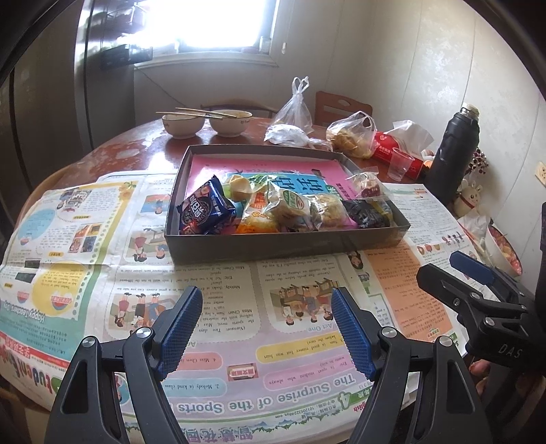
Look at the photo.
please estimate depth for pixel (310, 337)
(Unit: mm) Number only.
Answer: 164
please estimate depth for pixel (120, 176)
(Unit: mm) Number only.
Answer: 303
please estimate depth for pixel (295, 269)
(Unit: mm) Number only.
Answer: 217
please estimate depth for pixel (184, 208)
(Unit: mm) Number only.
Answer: 205
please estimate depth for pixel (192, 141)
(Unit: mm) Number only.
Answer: 451
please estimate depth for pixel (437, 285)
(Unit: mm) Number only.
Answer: 104
